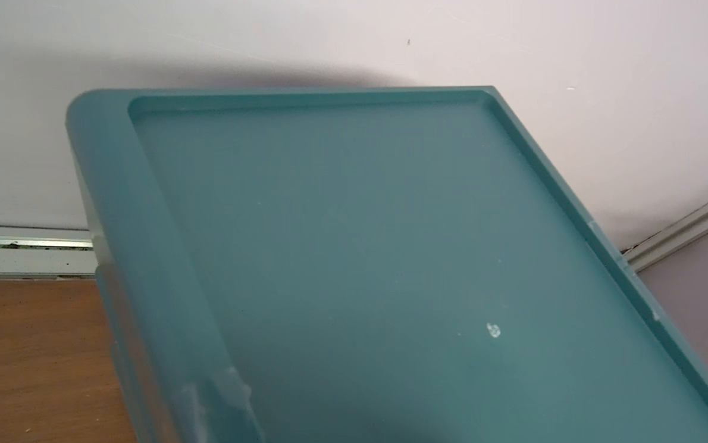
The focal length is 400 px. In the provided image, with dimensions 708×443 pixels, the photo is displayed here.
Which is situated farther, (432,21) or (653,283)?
(653,283)

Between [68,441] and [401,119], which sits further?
[68,441]

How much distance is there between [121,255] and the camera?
92mm

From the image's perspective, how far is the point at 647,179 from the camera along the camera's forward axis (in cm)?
48.0

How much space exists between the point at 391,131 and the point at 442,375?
97 mm

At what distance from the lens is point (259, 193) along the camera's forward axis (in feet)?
0.41

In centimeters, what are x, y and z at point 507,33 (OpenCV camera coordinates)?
(10.3, -11.6, 28.4)

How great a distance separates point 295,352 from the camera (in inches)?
3.95

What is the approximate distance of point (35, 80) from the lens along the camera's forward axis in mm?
223

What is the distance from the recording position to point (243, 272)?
107mm

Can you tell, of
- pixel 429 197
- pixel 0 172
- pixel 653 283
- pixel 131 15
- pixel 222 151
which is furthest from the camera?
pixel 653 283

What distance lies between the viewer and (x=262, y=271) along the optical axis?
0.11m

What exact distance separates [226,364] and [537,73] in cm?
31.7

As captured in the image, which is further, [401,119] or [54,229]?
[54,229]

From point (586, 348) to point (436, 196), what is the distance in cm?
7.7

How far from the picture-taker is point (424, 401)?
0.11m

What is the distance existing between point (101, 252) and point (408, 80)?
0.774ft

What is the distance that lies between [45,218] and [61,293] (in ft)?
0.18

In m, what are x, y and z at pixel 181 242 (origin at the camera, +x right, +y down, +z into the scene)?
(-0.042, 0.005, 0.097)

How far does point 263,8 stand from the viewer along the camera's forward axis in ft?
0.75

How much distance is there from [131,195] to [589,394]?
155mm

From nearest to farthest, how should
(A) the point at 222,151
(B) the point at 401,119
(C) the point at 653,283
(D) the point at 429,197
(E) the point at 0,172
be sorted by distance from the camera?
(A) the point at 222,151
(D) the point at 429,197
(B) the point at 401,119
(E) the point at 0,172
(C) the point at 653,283

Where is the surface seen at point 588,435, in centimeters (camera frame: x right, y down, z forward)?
(7.6, 6.5, 12.4)
